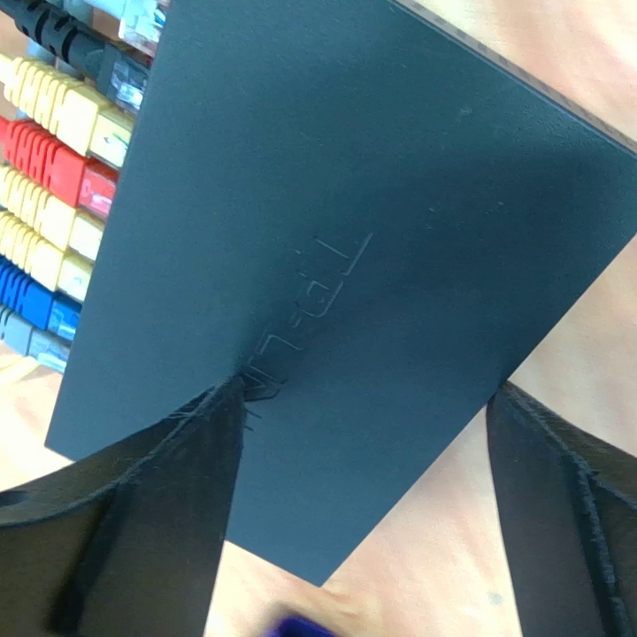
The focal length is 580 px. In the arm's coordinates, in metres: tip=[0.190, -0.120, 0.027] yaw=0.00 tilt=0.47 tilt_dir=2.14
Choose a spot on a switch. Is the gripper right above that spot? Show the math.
Switch: pixel (367, 226)
Going straight down, the gripper lands at: (369, 392)
Gap right in the image ≈ -0.001 m
Gap up in the image ≈ 0.044 m
Image right, in the arm's axes = (cos(yaw), sin(yaw)) = (cos(0.00), sin(0.00)) = (1.000, 0.000)
Image up, in the arm's axes = (-sin(yaw), cos(yaw)) = (0.000, 1.000)
Move = gap right × image right + gap up × image up = -0.001 × (1.000, 0.000) + 0.044 × (0.000, 1.000) = (-0.001, 0.044) m
Goal = tip + move = (0.190, -0.120) + (-0.001, 0.044) = (0.189, -0.076) m
Length of the move = √((-0.001)² + 0.044²) = 0.044 m
Lined up (within 0.02 m)? 0.044 ≥ 0.02, so no
